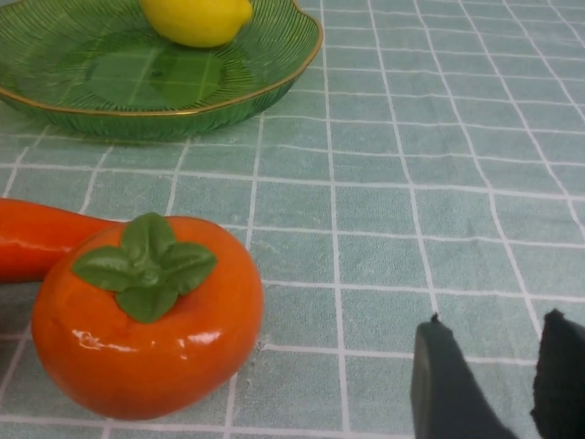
Prompt: Depth estimate for the point at (454, 186), please.
Response: 35.0 centimeters

Prompt: Depth reading at the point at (337, 299)?
Response: 27.9 centimeters

Prompt: Of the point at (435, 121) and the point at (562, 193), which sits deeper in the scene?
Response: the point at (435, 121)

Prompt: How far into the scene is the point at (373, 380), counting from the camera?
Response: 24.6 centimeters

Prompt: Any idea how far the point at (204, 216) is from the point at (454, 186)?
Response: 15.7 centimeters

Prompt: I'd like the distance from the camera to the point at (204, 216).
Response: 31.6 centimeters

Prompt: Estimate how far the point at (373, 380) lies from the point at (337, 299) in the physical scene.
Response: 4.8 centimeters

Prompt: What is the direct line distance between the point at (27, 160) and the point at (435, 121)?
Response: 27.9 centimeters

